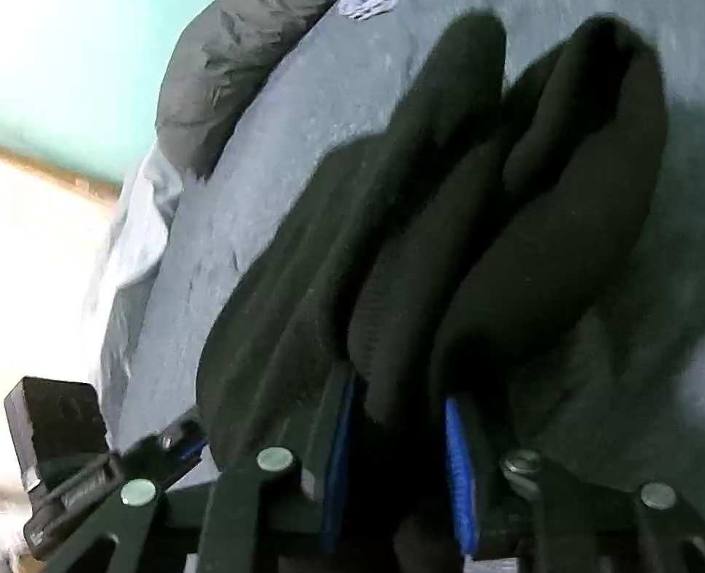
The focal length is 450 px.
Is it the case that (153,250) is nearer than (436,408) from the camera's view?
No

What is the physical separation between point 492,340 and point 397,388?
28 mm

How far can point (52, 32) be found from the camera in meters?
1.15

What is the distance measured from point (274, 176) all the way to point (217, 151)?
1.568ft

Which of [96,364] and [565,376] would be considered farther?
[96,364]

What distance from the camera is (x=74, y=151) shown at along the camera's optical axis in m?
1.74

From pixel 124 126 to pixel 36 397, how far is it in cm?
169.1

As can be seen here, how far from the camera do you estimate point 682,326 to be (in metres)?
0.15

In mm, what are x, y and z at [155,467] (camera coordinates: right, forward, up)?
(-118, 232, -107)

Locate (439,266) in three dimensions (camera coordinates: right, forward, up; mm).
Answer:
(23, 119, 5)

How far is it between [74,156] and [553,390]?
7.291 feet

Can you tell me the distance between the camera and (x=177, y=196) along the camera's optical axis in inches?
51.82

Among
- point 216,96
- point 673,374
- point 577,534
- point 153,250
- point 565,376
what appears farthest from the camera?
point 153,250

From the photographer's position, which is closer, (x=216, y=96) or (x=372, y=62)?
(x=372, y=62)

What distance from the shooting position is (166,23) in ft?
3.78

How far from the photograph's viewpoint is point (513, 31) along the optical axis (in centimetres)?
29.8

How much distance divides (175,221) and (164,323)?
1.433 ft

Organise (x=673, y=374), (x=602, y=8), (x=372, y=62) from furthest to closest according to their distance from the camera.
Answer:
(x=372, y=62)
(x=602, y=8)
(x=673, y=374)

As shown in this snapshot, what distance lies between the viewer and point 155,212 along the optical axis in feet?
4.16

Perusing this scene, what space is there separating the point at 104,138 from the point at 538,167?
2006 millimetres

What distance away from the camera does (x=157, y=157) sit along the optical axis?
136.2cm

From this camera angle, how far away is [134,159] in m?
1.77

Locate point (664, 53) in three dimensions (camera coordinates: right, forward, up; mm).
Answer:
(173, 181, 130)
